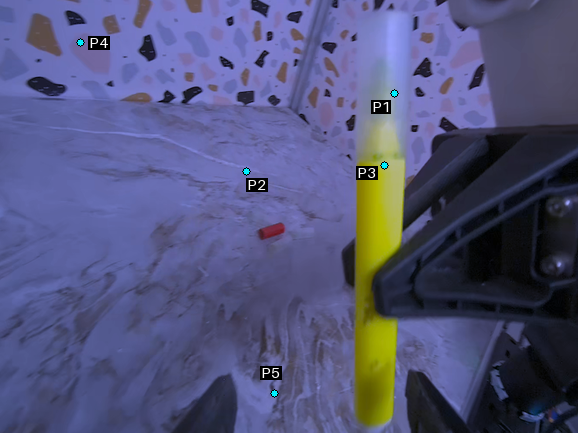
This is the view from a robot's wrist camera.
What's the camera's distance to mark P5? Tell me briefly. Depth: 28.0 centimeters.
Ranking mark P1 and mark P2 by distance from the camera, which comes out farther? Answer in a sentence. Mark P2 is further away.
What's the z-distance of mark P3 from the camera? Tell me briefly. Depth: 8.5 centimeters.
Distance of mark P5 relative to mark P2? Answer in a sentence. They're about 36.3 centimeters apart.
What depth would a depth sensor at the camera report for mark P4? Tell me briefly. Somewhere near 54.4 centimeters.
